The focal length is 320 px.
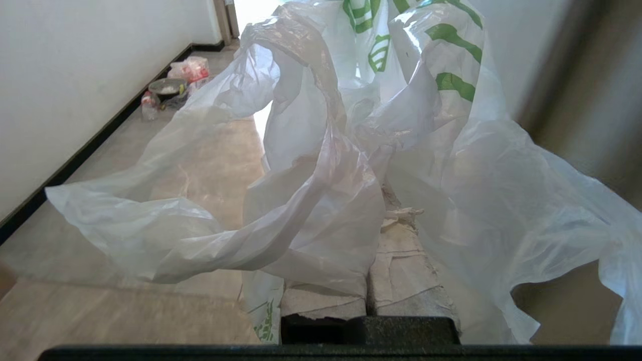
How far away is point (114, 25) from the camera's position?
1.376 metres

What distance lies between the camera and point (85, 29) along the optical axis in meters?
1.226

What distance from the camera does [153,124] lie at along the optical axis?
4.673ft

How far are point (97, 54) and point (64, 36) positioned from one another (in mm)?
149

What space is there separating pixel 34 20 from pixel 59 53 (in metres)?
0.114

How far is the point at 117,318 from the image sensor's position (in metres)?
0.788

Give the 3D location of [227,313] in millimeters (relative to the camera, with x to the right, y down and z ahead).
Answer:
(-232, 321, 792)

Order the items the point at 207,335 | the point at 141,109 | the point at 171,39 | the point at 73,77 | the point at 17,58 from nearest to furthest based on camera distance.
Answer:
the point at 207,335 < the point at 17,58 < the point at 73,77 < the point at 141,109 < the point at 171,39

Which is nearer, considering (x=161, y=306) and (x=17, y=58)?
(x=161, y=306)

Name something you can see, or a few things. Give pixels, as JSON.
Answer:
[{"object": "trash bag", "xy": [321, 165]}]

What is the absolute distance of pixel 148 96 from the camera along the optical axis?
148.0 cm

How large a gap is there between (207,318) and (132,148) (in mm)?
849

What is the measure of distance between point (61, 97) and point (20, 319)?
752mm

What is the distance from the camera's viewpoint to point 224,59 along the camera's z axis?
194.4 centimetres

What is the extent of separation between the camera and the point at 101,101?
4.340 feet

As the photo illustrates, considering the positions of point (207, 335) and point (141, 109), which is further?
point (141, 109)

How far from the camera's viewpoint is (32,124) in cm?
104.6

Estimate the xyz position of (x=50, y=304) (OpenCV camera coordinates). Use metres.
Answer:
(-0.690, 0.311, 0.818)
